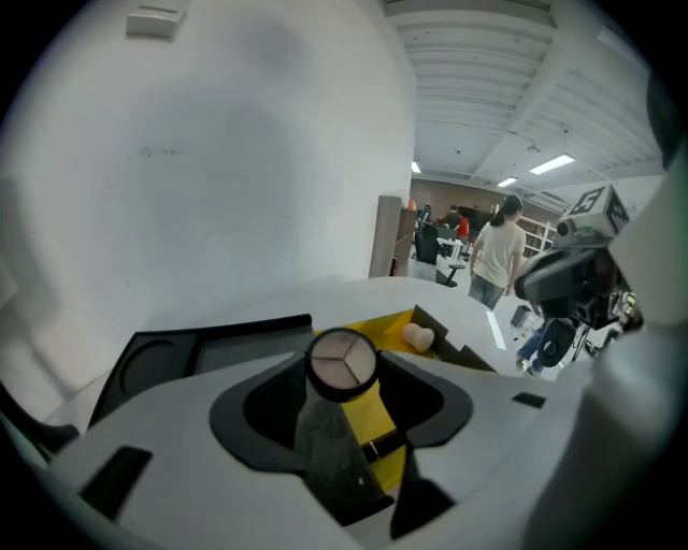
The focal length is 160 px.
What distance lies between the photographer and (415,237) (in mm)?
1980

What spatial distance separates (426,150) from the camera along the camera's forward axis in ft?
10.535

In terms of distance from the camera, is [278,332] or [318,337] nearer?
[318,337]

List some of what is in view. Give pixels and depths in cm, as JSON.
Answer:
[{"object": "compact", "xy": [342, 362], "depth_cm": 10.7}]

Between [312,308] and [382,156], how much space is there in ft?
3.000

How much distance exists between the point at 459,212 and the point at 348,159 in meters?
4.995

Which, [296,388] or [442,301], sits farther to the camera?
[442,301]

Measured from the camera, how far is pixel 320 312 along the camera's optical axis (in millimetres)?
341

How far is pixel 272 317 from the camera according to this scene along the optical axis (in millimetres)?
307

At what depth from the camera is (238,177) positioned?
10.18 inches

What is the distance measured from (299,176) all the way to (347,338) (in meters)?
0.427

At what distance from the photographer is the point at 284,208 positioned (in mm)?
382

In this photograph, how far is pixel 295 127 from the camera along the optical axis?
1.035 ft

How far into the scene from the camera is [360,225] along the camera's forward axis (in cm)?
78.2

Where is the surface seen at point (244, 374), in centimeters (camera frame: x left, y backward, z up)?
(5.0, -6.8, -5.2)

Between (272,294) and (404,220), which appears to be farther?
(404,220)

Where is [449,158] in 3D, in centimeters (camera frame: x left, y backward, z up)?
(-279.3, -324.2, 301.3)

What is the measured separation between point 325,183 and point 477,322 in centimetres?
59.0
